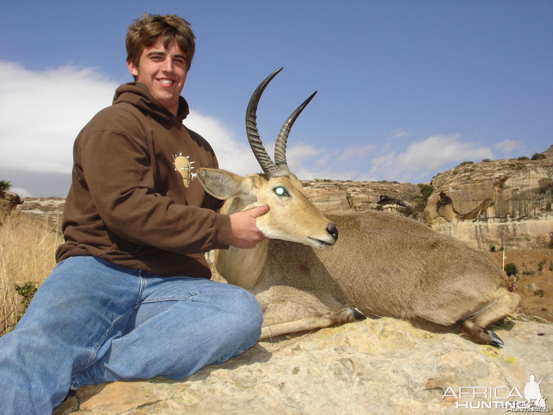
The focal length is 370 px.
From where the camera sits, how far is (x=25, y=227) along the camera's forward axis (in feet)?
40.1

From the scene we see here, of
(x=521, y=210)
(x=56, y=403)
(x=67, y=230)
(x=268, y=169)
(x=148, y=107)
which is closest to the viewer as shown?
(x=56, y=403)

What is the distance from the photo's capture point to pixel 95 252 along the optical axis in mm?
3408

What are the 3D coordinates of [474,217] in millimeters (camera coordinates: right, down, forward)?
(22479, 1159, 42062)

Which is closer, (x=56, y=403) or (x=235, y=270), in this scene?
(x=56, y=403)

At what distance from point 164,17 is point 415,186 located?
55.3 meters

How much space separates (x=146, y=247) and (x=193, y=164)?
1.29m

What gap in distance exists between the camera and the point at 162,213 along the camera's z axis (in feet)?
10.7

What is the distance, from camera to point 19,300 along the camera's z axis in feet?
19.5

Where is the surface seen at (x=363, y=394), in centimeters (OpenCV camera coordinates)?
(76, 162, 323)

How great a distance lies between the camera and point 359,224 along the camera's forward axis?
585 centimetres

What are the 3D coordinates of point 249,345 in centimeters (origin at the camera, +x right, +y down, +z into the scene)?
(-28, 143, 385)

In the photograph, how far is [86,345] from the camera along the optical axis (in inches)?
122

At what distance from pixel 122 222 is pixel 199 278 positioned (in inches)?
44.5

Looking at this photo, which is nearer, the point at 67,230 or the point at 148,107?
the point at 67,230

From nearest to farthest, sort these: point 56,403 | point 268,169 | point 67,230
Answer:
point 56,403, point 67,230, point 268,169

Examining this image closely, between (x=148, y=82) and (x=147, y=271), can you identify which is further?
(x=148, y=82)

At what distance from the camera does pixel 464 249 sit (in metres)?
5.24

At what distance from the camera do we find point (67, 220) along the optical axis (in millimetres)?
3582

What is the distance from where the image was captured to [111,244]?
11.5 feet

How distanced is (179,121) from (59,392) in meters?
3.24

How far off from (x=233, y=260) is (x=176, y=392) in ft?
7.22

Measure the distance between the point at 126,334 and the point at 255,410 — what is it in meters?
1.40
